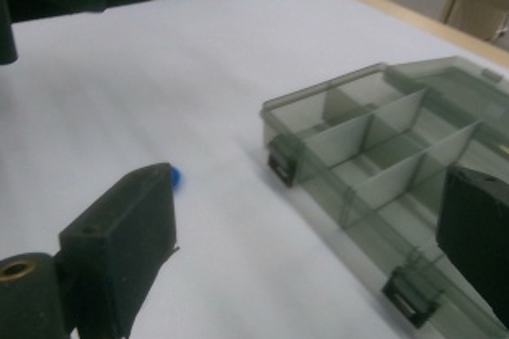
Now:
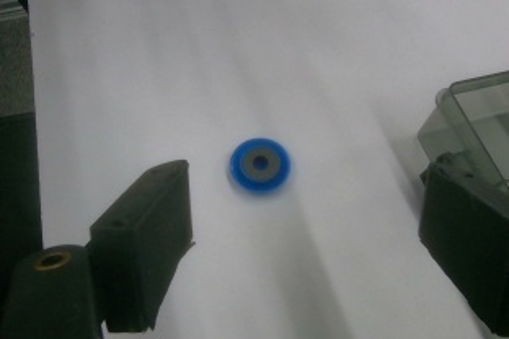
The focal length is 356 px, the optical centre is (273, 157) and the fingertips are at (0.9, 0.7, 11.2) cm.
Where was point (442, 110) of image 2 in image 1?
[268, 122]
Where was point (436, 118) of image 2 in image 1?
[267, 129]
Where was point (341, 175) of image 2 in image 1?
[218, 177]
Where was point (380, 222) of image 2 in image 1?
[249, 197]
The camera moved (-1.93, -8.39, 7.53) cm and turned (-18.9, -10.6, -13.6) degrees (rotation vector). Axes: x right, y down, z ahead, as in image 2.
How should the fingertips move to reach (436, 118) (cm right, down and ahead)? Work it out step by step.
Match in image 1: (267, 129)
Lens distortion: small
Corrected for the turn = (267, 129) rotated by (18.9, 10.6, 13.6) degrees = (358, 10)
Disparity in y = 10 - 118 = -108 px
Pixels from centre = 10 - 157 = -147 px
Depth = (focal length * move down - pixels from centre * move ahead) / disparity = (356 * (-8.39) - (-147) * 7.53) / (-108) = (-2986.84 - (-1106.91)) / (-108) = -1879.93 / (-108) = 17.4 cm
Right of the camera = (x - centre x) * depth / focal length = (436 - 273) * 17.4 / 356 = 8.0 cm
Down from the camera = (y - centre y) * depth / focal length = (118 - 157) * 17.4 / 356 = -1.9 cm
Offset = (right, down, depth) - fingertips = (8.0, -1.9, 17.4) - (0.9, 0.7, 11.2) = (7.1, -2.6, 6.2) cm
Would closing now pinch that exact spot? no
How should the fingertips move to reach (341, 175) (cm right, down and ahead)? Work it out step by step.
Match in image 1: (218, 177)
Lens distortion: small
Corrected for the turn = (218, 177) rotated by (18.9, 10.6, 13.6) degrees = (294, 52)
Disparity in y = 52 - 175 = -123 px
Pixels from centre = 52 - 157 = -105 px
Depth = (focal length * move down - pixels from centre * move ahead) / disparity = (356 * (-8.39) - (-105) * 7.53) / (-123) = (-2986.84 - (-790.65)) / (-123) = -2196.19 / (-123) = 17.9 cm
Right of the camera = (x - centre x) * depth / focal length = (341 - 273) * 17.9 / 356 = 3.4 cm
Down from the camera = (y - centre y) * depth / focal length = (175 - 157) * 17.9 / 356 = 0.9 cm
Offset = (right, down, depth) - fingertips = (3.4, 0.9, 17.9) - (0.9, 0.7, 11.2) = (2.5, 0.2, 6.7) cm
Would closing now pinch that exact spot? no
